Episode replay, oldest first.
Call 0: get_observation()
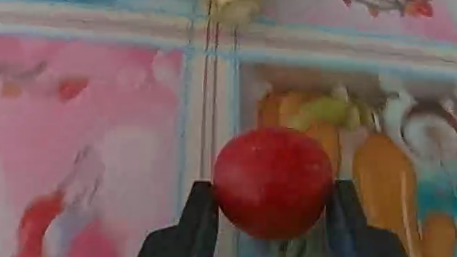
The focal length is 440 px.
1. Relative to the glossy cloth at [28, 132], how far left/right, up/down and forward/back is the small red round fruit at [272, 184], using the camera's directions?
right 8.8 centimetres, down 0.7 centimetres and back 3.2 centimetres
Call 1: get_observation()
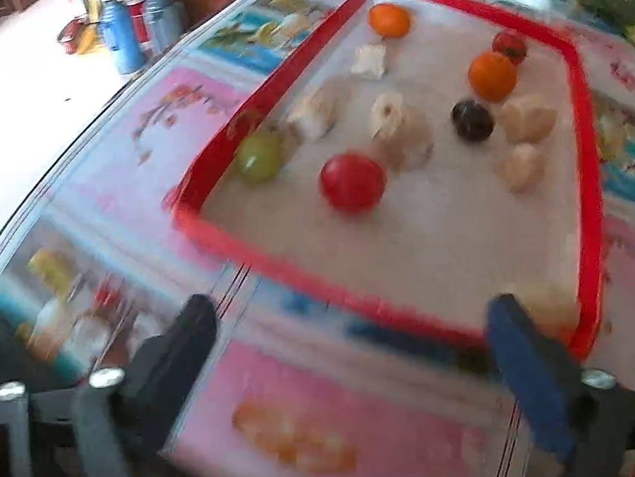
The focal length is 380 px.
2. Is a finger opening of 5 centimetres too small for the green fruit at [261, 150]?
no
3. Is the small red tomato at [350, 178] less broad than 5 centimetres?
yes
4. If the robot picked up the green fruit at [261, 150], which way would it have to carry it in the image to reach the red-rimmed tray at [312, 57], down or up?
up
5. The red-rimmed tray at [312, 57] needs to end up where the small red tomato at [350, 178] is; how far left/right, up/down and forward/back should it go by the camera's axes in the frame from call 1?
right 2.7 centimetres, down 9.0 centimetres and back 8.2 centimetres
